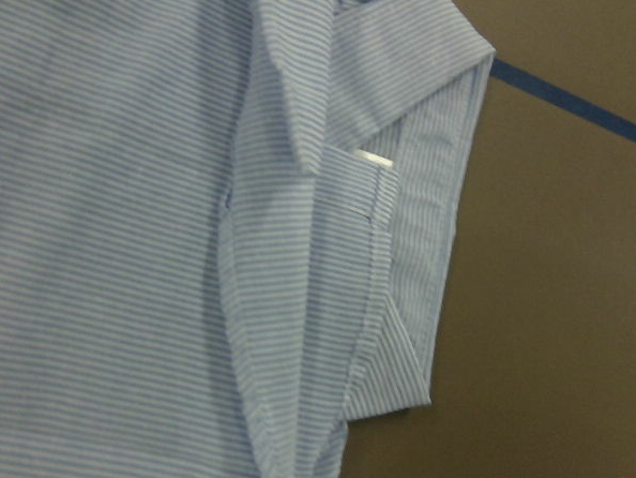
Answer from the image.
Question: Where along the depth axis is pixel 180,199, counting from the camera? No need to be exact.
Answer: 16cm.

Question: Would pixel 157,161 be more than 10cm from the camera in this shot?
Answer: Yep.

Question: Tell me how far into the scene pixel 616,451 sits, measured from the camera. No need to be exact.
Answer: 22cm.

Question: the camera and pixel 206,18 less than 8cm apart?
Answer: Nope.

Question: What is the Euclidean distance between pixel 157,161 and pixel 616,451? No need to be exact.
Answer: 23cm.

